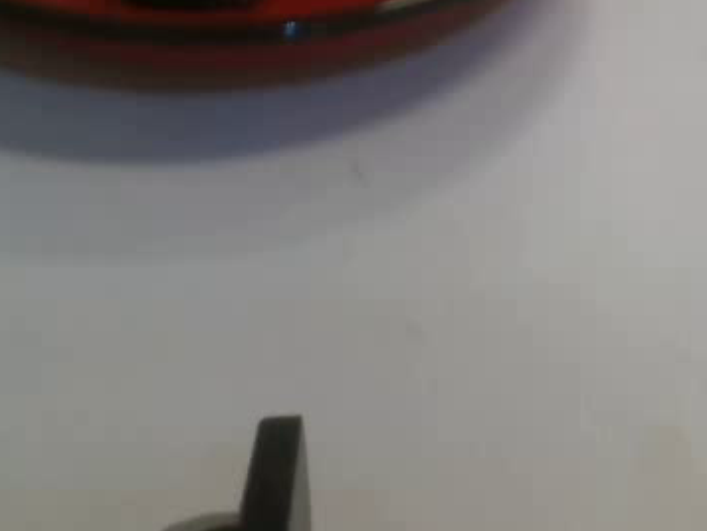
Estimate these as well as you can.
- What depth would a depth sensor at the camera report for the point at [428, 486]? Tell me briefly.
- Roughly 24.4 centimetres.
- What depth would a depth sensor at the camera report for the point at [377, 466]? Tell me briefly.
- Roughly 24.7 centimetres.
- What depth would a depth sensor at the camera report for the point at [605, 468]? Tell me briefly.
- Roughly 24.9 centimetres.
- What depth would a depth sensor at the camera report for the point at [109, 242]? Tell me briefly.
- Roughly 28.4 centimetres.
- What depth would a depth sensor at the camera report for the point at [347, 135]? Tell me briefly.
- Roughly 31.2 centimetres.
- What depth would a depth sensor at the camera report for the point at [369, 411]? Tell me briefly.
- Roughly 25.5 centimetres.
